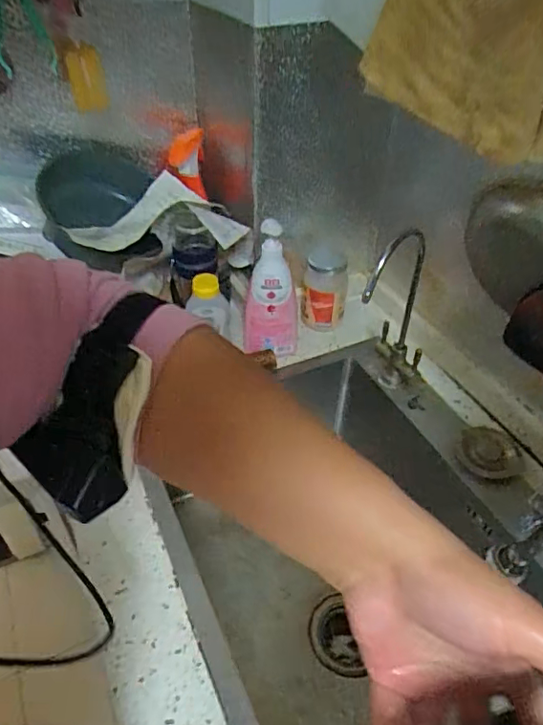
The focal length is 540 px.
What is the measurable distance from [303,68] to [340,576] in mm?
652

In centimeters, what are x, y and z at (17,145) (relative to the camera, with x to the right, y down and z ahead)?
(-41.1, -35.1, 86.7)

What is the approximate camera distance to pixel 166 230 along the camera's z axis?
0.82 meters

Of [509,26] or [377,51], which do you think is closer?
[509,26]

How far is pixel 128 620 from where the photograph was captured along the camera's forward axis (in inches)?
22.26

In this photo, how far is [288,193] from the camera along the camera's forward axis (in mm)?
834

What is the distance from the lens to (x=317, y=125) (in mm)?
742

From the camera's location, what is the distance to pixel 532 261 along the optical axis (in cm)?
57.1

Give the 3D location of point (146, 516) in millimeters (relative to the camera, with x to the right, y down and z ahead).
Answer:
(-154, 190, 660)

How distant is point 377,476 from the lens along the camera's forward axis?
260 mm

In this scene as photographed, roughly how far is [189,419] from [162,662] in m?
0.37

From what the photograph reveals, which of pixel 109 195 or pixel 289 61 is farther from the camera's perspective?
pixel 109 195

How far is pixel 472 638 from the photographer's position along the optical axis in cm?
22.4

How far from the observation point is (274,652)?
73.2 centimetres

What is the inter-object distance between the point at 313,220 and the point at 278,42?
265 mm

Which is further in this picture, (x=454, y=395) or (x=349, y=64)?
(x=454, y=395)

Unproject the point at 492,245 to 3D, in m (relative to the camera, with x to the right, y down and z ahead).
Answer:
(0.233, -0.123, 0.564)

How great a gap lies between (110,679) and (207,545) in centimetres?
33.1

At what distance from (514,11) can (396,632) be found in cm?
44.4

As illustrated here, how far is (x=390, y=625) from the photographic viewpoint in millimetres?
246

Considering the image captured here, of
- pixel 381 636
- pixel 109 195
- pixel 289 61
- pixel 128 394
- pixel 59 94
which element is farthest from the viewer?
pixel 109 195

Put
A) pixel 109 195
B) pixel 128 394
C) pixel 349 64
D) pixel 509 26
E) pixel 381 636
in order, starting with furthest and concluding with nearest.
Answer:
pixel 109 195
pixel 349 64
pixel 509 26
pixel 128 394
pixel 381 636

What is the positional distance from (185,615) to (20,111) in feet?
2.48
